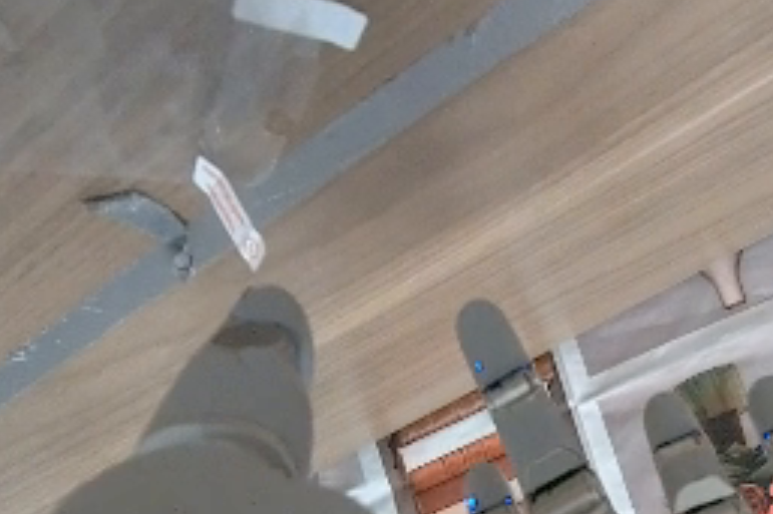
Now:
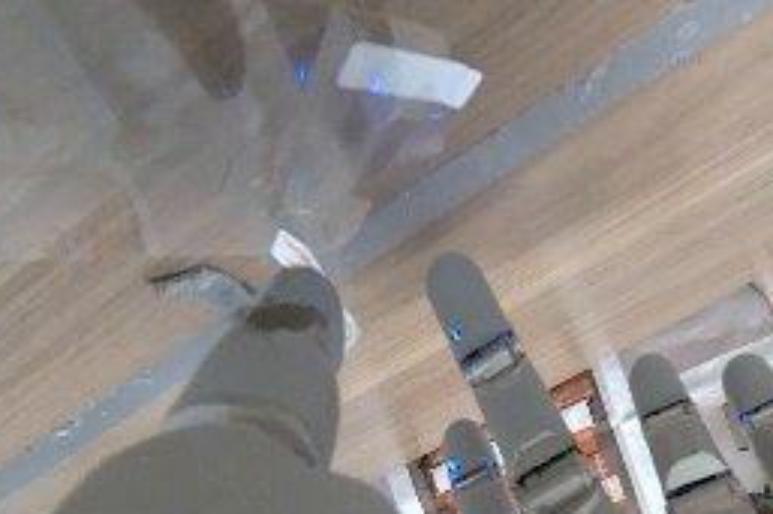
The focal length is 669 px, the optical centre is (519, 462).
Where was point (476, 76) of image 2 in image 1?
[362, 20]
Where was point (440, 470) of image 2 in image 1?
[410, 449]
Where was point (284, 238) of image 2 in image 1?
[203, 165]
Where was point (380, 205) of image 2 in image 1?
[294, 143]
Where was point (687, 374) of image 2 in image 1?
[641, 357]
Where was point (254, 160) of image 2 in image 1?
[167, 85]
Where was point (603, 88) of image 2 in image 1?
[492, 43]
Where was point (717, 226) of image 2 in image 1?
[648, 202]
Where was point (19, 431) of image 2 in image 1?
out of view
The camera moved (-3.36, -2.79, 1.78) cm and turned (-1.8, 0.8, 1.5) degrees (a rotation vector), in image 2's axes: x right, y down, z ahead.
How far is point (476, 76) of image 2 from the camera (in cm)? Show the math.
Same point in image 1: (362, 20)
Lens distortion: small, but non-square pixels can throw off triangulation
Estimated depth ≈ 14.2 cm
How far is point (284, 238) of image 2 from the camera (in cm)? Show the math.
Same point in image 1: (203, 165)
Lens distortion: small, but non-square pixels can throw off triangulation
Estimated depth ≈ 16.6 cm
